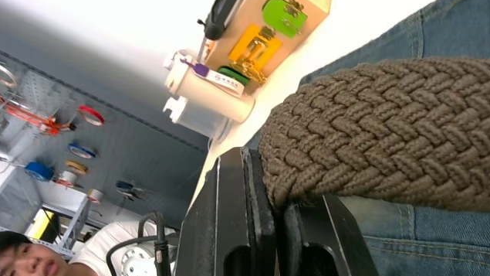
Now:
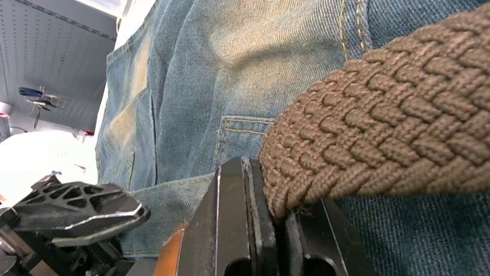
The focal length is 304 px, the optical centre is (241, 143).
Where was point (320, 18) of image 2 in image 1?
hidden
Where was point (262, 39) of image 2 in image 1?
hidden
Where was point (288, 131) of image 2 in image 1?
moved
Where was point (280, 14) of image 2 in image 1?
hidden
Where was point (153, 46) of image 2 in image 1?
hidden
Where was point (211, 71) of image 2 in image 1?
hidden
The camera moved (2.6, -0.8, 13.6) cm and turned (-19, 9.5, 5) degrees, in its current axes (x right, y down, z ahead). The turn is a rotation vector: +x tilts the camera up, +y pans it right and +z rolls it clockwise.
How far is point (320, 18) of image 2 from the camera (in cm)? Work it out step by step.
Same point in image 1: hidden, so can't triangulate
Depth ≈ 10.9 cm
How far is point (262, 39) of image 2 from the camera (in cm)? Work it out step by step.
Same point in image 1: hidden, so can't triangulate
Depth ≈ 13.7 cm
